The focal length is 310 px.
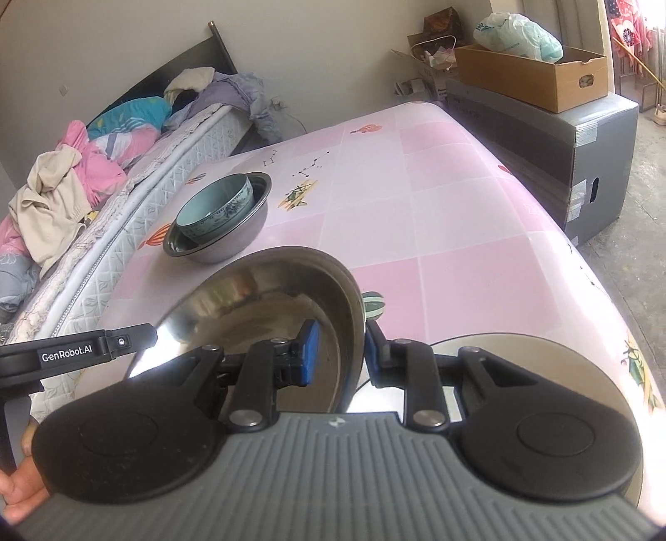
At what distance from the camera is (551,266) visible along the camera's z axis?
214 millimetres

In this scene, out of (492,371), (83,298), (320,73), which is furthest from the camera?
(320,73)

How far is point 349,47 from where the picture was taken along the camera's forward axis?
4.968ft

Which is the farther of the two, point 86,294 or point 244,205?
point 86,294

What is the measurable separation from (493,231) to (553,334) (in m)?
0.117

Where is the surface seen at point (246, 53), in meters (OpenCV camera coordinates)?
(-0.549, -1.214, 1.540)

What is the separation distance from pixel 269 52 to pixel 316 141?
1.426 metres

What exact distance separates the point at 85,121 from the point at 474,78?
2691 mm

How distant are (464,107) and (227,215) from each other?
2.837 ft

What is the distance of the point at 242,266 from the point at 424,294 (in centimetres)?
14.3

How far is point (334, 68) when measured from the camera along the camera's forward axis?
1607 mm

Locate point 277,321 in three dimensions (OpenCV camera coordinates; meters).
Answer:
(-0.038, 0.042, 0.193)

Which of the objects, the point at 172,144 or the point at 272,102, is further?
the point at 272,102

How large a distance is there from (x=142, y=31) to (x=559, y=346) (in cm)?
239.9

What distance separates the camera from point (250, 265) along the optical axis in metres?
0.214

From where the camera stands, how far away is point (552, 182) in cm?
63.4

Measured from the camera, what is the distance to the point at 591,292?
0.184 meters

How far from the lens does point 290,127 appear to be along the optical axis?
186.8 cm

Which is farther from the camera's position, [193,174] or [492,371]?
[193,174]

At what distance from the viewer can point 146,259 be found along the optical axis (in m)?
0.462

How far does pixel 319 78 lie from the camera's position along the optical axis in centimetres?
165.3

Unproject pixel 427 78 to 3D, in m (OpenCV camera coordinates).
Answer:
(0.471, -0.919, 1.396)

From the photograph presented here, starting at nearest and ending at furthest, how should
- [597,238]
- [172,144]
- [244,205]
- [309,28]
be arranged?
[244,205] → [597,238] → [172,144] → [309,28]
